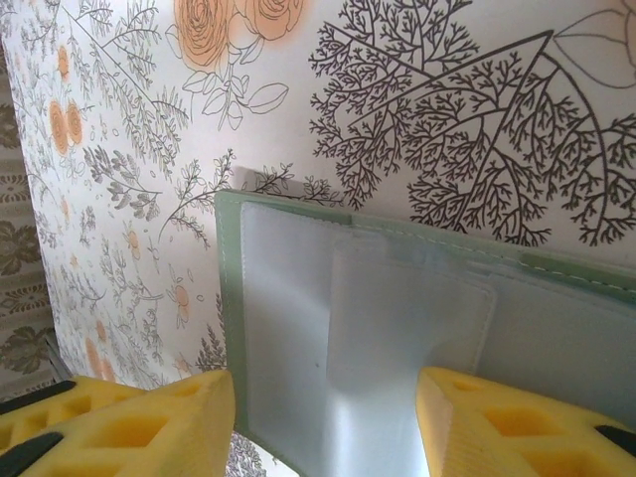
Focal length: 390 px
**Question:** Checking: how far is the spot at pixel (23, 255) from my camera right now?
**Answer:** Approximately 18.8 in.

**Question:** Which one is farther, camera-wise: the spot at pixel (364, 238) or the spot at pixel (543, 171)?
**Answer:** The spot at pixel (364, 238).

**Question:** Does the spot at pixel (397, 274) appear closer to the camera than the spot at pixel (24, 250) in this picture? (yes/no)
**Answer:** Yes.

